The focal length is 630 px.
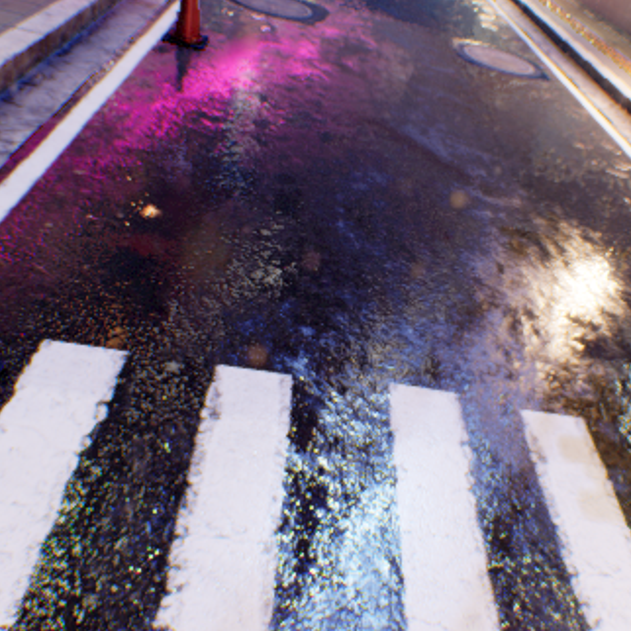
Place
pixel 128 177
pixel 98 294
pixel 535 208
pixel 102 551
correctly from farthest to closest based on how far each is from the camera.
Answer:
pixel 535 208 > pixel 128 177 > pixel 98 294 > pixel 102 551

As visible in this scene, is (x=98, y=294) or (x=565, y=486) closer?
(x=565, y=486)

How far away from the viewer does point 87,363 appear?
9.00ft

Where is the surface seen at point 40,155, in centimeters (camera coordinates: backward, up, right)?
(-396, 100, -167)

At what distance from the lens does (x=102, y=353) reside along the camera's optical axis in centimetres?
280

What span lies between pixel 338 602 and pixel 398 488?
0.53 m

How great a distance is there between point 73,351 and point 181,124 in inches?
98.6

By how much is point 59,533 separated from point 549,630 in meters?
1.68

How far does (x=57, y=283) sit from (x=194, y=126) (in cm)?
210

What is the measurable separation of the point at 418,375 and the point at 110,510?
149 cm

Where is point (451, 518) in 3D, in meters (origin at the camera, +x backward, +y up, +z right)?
(-2.48, -0.78, 0.54)

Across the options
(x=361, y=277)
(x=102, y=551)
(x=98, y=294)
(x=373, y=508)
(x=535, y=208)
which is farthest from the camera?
(x=535, y=208)

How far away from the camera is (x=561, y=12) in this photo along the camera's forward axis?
12100mm

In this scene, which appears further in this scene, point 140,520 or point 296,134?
point 296,134

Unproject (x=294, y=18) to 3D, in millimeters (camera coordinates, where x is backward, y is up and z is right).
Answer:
(-7842, 3841, -242)

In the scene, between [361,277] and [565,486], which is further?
[361,277]

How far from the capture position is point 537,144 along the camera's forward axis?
6.09 metres

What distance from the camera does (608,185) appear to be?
5.61 m

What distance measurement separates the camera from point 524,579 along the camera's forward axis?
2.33m

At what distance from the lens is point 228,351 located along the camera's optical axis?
9.69ft

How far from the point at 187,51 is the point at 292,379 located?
434cm

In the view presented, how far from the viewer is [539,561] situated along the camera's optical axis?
240 cm

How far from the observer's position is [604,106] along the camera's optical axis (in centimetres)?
776
